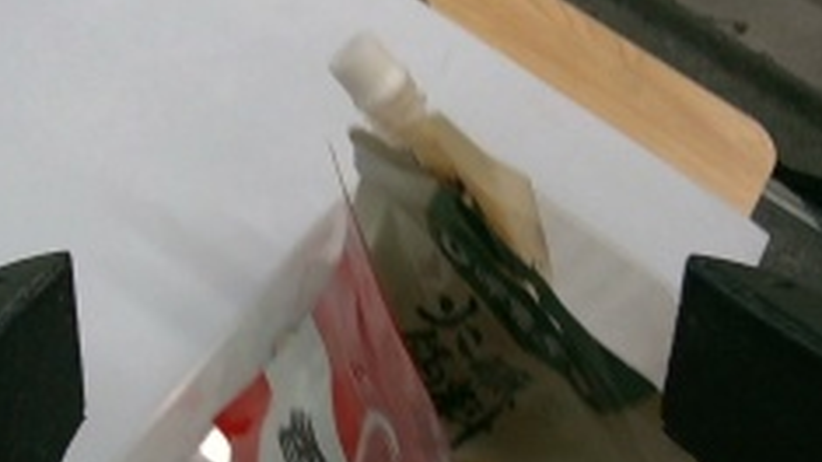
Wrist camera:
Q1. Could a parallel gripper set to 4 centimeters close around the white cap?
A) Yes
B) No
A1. A)

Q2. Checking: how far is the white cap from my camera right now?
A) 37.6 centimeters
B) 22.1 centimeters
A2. B)

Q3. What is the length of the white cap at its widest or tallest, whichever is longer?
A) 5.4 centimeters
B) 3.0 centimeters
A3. B)

